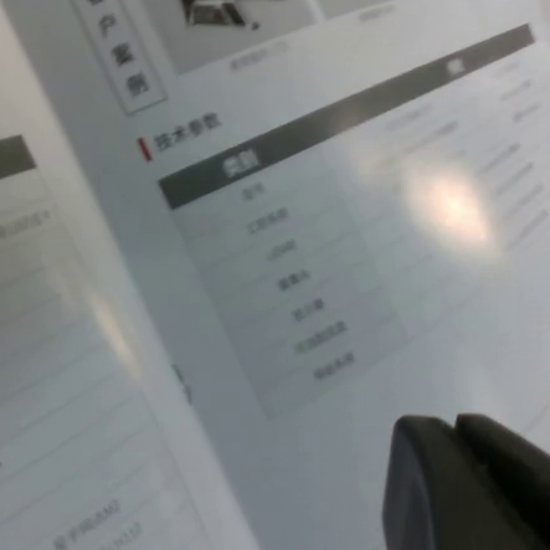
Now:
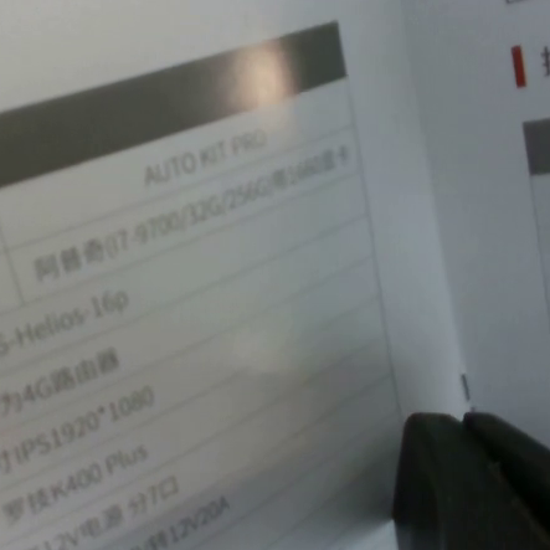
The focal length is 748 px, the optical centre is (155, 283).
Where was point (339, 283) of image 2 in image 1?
[48, 307]
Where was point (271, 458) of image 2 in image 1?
[12, 424]
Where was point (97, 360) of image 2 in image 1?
out of view
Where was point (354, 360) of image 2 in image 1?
[69, 356]
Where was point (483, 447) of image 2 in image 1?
on the gripper
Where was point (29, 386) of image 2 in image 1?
out of view
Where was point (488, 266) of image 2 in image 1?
[157, 286]
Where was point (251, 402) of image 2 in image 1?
out of view
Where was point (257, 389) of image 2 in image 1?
out of view
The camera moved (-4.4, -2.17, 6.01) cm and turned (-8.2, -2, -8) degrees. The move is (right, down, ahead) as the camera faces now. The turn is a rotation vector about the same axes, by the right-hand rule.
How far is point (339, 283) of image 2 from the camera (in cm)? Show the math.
Match in image 1: (48, 307)
Lens distortion: small
Corrected for the turn = (48, 307) rotated by (8.2, 2, 8) degrees = (79, 187)
Shift in x = 79 − 339 = -260 px
Pixels from centre = 79 − 155 = -76 px
Depth = (focal length × move right − pixels from centre × move ahead) / shift = (748 × (-4.4) − (-76) × 6.01) / (-260) = (-3291.2 − (-456.76)) / (-260) = -2834.44 / (-260) = 10.9 cm
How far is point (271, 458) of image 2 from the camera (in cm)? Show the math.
Match in image 1: (12, 424)
Lens distortion: small
Corrected for the turn = (12, 424) rotated by (8.2, 2, 8) degrees = (30, 296)
Shift in x = 30 − 271 = -241 px
Pixels from centre = 30 − 155 = -125 px
Depth = (focal length × move right − pixels from centre × move ahead) / shift = (748 × (-4.4) − (-125) × 6.01) / (-241) = (-3291.2 − (-751.25)) / (-241) = -2539.95 / (-241) = 10.5 cm
